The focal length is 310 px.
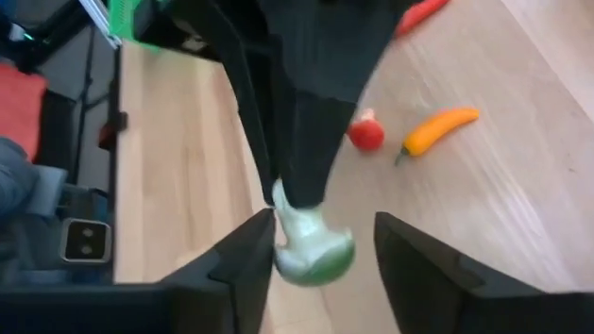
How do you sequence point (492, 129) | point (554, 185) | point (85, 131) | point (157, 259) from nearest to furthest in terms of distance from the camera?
point (554, 185) → point (492, 129) → point (157, 259) → point (85, 131)

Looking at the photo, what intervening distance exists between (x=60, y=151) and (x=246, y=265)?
2.510 m

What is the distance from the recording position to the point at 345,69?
0.093 m

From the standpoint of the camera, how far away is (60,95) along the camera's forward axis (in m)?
2.277

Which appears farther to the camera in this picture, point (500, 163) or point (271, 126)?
point (500, 163)

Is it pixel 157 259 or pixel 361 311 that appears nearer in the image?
pixel 361 311

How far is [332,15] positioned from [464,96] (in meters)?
0.160

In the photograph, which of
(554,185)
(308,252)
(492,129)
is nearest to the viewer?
(308,252)

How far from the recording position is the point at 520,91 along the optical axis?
0.635 feet

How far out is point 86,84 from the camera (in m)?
2.320

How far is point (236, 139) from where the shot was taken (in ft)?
0.977

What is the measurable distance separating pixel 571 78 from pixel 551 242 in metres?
0.100

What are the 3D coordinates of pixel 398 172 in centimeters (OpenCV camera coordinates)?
(7.1, 0.4, 21.5)

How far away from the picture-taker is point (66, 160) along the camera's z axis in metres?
2.024

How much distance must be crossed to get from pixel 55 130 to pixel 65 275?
229.6cm

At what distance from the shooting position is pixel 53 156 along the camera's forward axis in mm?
1964

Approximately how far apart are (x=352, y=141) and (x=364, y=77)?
127mm

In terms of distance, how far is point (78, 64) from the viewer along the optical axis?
247.0 cm

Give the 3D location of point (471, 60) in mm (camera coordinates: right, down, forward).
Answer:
(123, -75, 214)

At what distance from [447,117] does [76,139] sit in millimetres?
2554

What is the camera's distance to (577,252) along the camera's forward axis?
6.22 inches

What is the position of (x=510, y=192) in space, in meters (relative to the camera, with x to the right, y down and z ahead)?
(0.127, 0.015, 0.180)

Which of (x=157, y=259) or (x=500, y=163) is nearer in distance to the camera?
(x=500, y=163)
